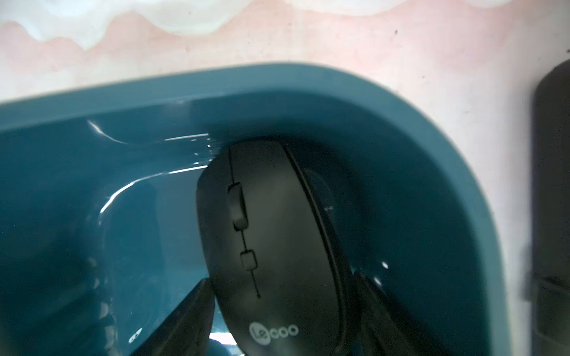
Question: Of the teal tub at (400, 104) and the spot at pixel (408, 54), which lies nearer to the camera?
Answer: teal tub at (400, 104)

Question: Tell me the distance between the teal tub at (400, 104) and the spot at pixel (88, 253). (Unit: centimeters) Number only.
Answer: 14.2

Question: the depth at the spot at pixel (330, 50)? (Unit: centimeters) Number only.
Answer: 10.4

Question: Depth to the spot at pixel (105, 195), please. (Unit: centimeters) Number only.
Answer: 9.9

Question: what depth is the spot at pixel (163, 271) at
(Unit: centimeters) Number only.
Answer: 10.7

